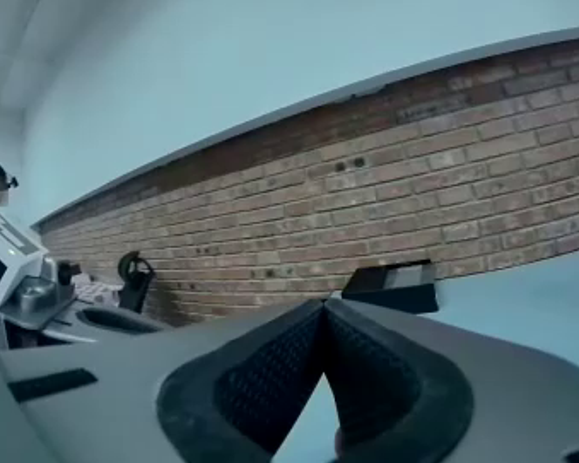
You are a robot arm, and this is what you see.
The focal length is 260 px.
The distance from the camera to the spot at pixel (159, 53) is 41.1in.
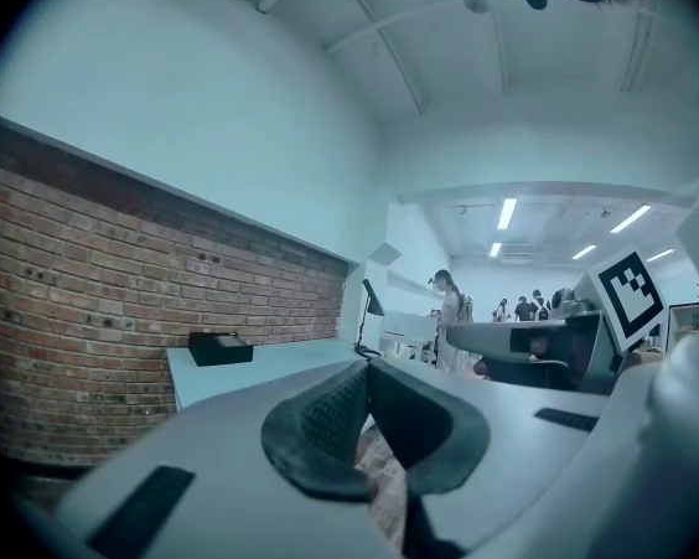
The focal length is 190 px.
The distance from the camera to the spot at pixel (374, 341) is 71.0in.
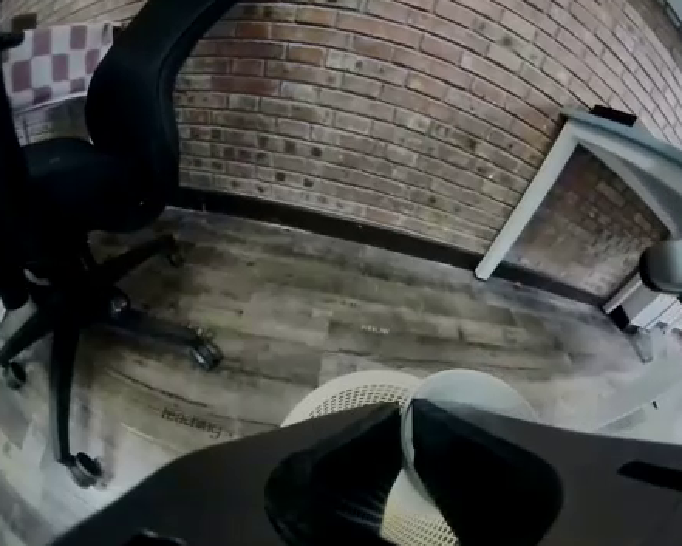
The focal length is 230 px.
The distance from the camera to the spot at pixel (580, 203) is 24.9in.
